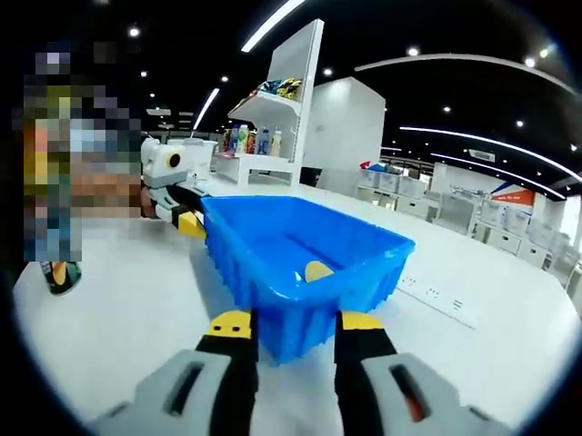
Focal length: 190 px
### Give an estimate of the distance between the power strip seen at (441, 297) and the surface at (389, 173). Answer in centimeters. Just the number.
238.0

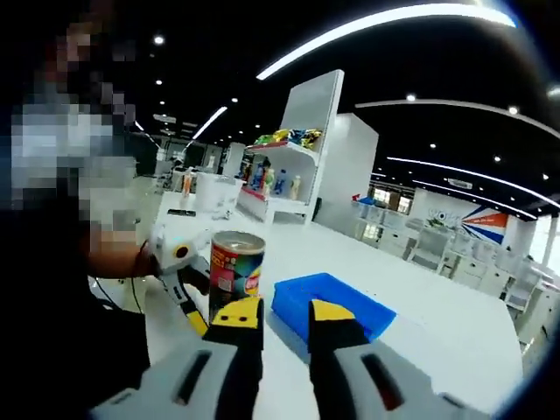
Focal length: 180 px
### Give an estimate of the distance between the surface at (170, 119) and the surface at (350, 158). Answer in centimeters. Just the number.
601.5

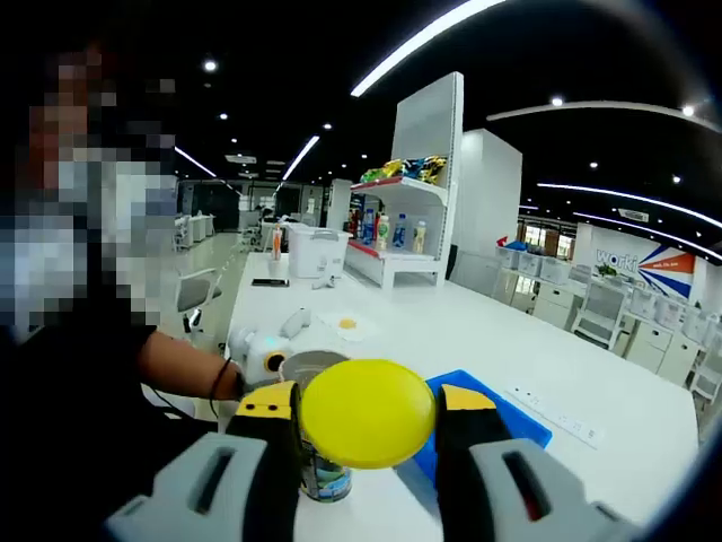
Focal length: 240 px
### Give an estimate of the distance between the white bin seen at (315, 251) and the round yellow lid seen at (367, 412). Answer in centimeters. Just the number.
108.5

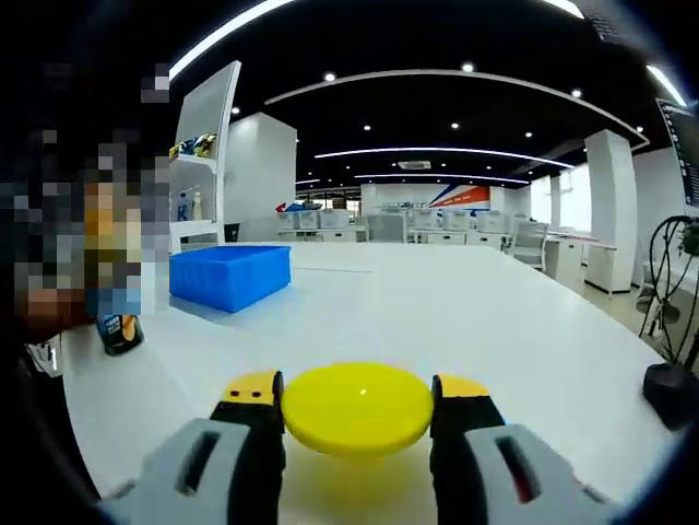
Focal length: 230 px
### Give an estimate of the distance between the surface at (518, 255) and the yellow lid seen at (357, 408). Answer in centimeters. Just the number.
255.7

